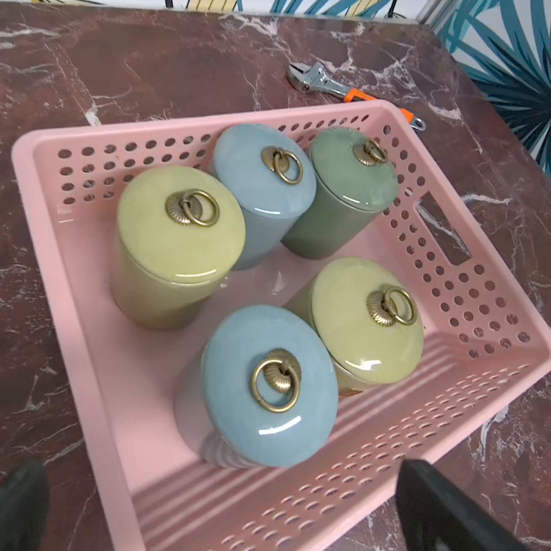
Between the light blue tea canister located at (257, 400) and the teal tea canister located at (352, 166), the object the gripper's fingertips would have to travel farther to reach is the teal tea canister.
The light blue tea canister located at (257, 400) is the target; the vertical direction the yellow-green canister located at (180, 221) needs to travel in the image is down.
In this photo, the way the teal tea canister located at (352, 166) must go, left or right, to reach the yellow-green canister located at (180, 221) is left.
